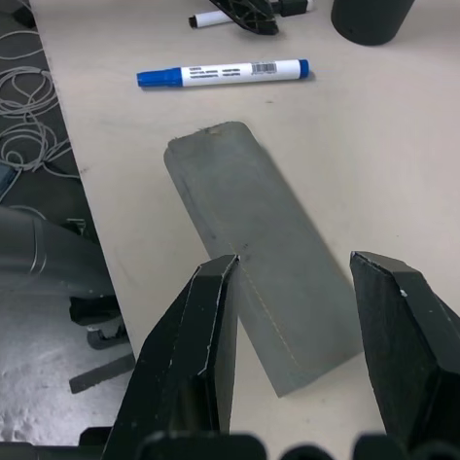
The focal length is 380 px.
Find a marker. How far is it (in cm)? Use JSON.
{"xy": [293, 69], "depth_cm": 27.3}
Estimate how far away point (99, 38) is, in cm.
28.9
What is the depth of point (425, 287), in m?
0.074
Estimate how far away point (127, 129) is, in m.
0.256
